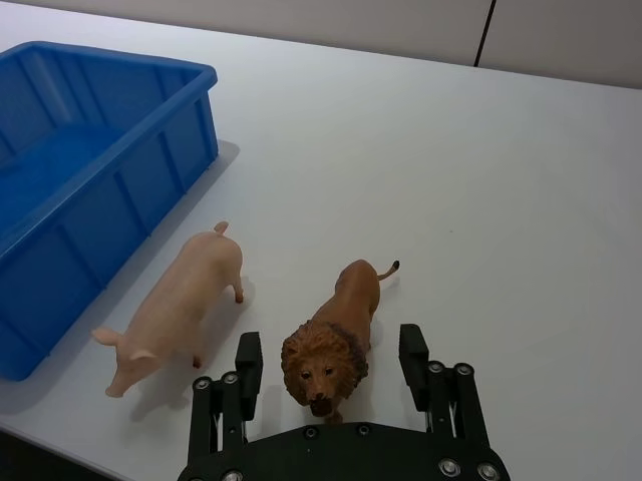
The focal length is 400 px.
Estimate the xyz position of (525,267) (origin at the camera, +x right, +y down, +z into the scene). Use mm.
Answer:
(134, 17, 255)

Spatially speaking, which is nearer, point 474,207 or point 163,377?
point 163,377

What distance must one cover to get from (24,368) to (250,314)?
11.8cm

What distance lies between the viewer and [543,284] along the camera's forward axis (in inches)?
9.68

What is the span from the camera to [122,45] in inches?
19.73

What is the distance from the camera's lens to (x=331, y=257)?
26.5 cm

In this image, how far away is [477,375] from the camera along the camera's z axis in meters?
0.21

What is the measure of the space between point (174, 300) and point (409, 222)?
170 mm

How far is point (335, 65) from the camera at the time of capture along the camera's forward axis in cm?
45.9

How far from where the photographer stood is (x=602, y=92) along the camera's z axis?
39.5cm

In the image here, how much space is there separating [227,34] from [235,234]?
37.2 cm

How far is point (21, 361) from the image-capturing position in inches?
7.81

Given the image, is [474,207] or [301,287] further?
[474,207]

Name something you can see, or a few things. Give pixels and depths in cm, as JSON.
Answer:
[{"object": "desk", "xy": [482, 170], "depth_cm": 32.1}, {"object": "box", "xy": [131, 191], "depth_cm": 24.7}, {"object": "pig", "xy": [186, 302], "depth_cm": 19.2}]

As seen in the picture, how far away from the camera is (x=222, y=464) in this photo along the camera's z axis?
0.339ft

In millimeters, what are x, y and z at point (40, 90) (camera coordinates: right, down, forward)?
(-241, -130, 338)

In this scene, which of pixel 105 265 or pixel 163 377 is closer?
pixel 163 377

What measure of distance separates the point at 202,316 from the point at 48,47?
11.13 inches
